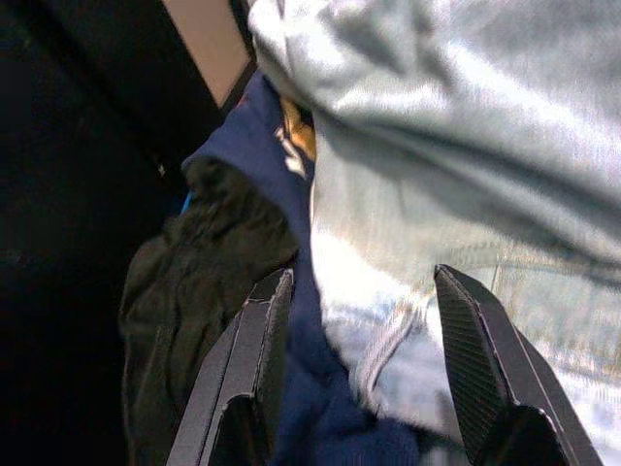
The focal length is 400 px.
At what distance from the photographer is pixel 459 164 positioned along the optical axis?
15.9cm

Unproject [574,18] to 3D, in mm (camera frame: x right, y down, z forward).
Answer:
(76, -63, 116)

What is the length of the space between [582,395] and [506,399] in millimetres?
82

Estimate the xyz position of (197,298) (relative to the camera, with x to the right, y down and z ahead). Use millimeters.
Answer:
(-52, 29, 175)

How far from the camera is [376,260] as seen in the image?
0.635 ft

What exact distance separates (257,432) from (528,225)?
0.427ft

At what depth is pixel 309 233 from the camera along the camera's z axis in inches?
8.99

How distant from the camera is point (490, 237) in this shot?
164 millimetres

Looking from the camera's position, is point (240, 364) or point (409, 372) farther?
point (409, 372)

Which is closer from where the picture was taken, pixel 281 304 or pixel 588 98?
pixel 281 304

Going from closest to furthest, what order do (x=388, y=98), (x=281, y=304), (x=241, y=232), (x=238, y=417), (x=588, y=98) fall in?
(x=238, y=417) < (x=281, y=304) < (x=588, y=98) < (x=388, y=98) < (x=241, y=232)

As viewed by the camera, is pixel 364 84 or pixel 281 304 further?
pixel 364 84

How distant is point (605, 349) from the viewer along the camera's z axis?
0.135m

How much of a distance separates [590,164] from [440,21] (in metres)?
0.068

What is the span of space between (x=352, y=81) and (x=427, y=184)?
0.186ft

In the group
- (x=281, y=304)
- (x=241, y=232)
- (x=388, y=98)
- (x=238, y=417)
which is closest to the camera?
(x=238, y=417)

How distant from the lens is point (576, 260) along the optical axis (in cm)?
14.5

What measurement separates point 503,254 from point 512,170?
0.037m

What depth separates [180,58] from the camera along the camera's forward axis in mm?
278

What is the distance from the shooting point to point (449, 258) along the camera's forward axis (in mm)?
175

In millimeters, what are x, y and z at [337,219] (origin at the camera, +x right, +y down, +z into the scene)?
(12, -7, 214)

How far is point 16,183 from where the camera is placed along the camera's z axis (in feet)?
0.532

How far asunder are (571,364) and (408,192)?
0.093m
